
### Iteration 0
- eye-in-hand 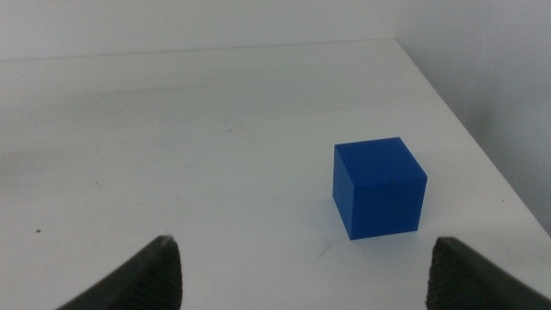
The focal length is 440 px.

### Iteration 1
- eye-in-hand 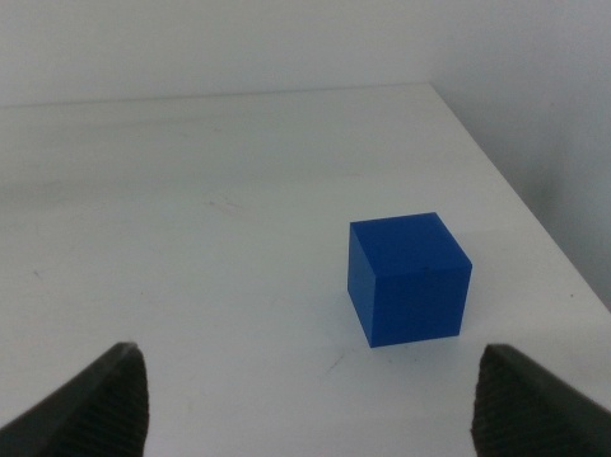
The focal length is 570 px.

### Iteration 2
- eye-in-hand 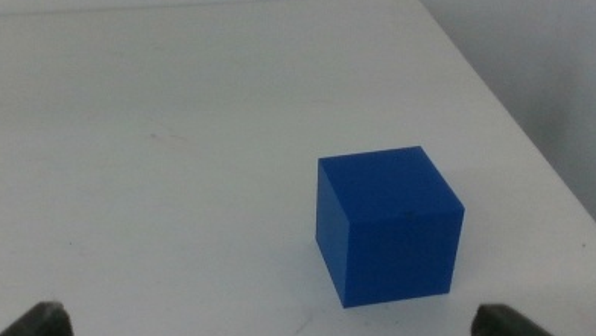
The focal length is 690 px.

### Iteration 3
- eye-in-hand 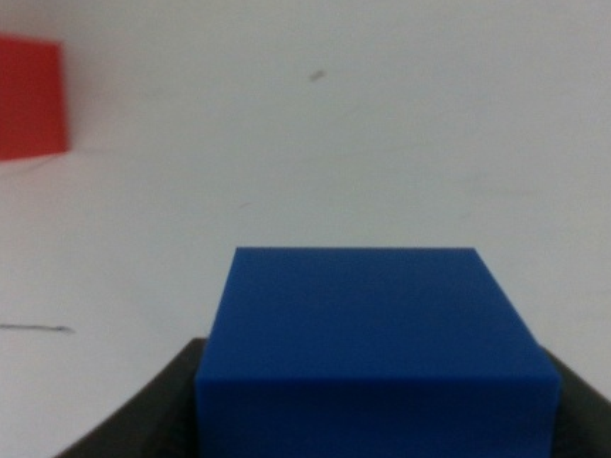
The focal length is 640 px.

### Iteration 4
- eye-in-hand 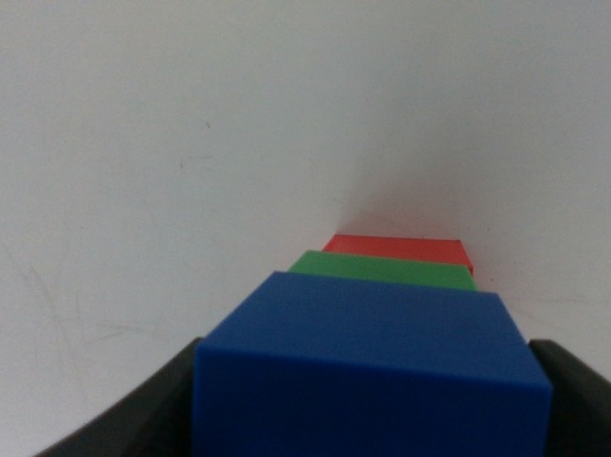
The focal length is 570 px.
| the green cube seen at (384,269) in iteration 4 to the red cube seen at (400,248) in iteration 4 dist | 0.037 m. |
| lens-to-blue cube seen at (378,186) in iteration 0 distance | 0.286 m. |
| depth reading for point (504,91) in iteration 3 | 0.275 m. |
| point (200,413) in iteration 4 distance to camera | 0.089 m. |
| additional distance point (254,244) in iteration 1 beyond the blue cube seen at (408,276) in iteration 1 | 0.105 m. |
